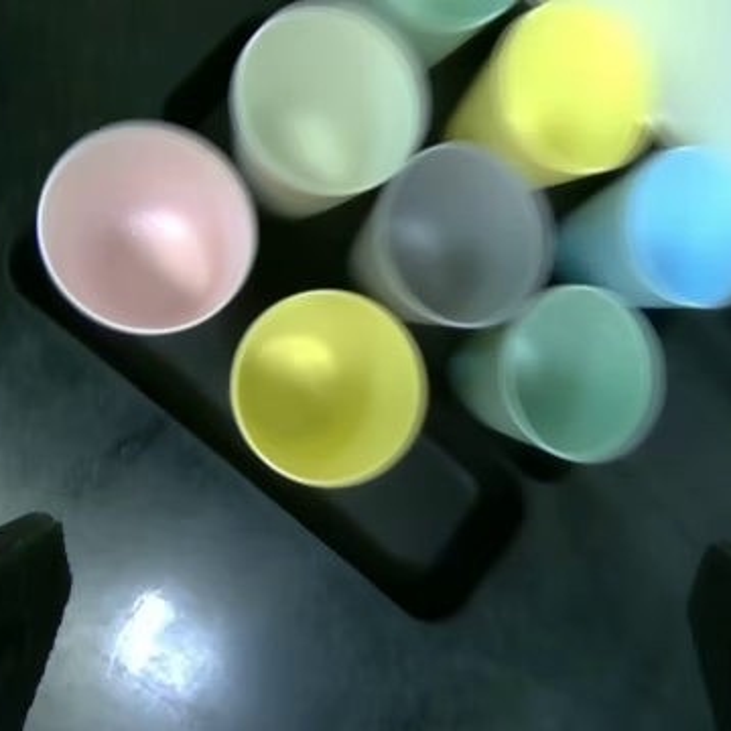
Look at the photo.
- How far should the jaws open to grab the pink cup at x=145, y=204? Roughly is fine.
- The pink cup at x=145, y=204 is approximately 77 millimetres in width.
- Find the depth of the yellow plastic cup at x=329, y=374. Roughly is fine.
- The yellow plastic cup at x=329, y=374 has a depth from the camera of 300 millimetres.
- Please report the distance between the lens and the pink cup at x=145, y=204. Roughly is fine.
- Measured from the camera, the pink cup at x=145, y=204 is 272 millimetres away.
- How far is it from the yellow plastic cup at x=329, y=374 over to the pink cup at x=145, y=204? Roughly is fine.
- Going straight from the yellow plastic cup at x=329, y=374 to the pink cup at x=145, y=204 covers 108 millimetres.
